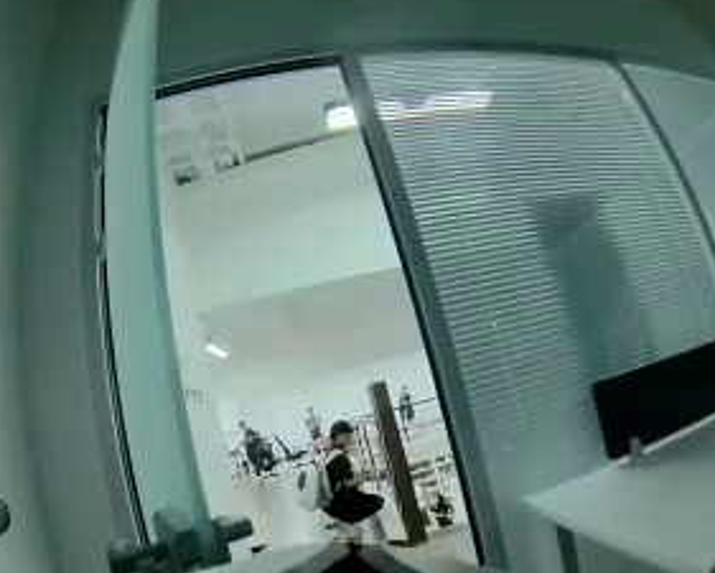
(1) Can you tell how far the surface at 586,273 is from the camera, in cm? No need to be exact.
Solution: 111 cm.
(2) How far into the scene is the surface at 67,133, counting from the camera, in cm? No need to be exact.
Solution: 107 cm.
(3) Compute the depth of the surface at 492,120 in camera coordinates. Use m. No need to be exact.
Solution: 1.25 m.
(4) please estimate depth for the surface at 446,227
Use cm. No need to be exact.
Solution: 110 cm.
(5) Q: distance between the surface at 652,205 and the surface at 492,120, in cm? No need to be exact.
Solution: 68 cm.
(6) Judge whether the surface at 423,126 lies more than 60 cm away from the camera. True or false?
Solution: True.
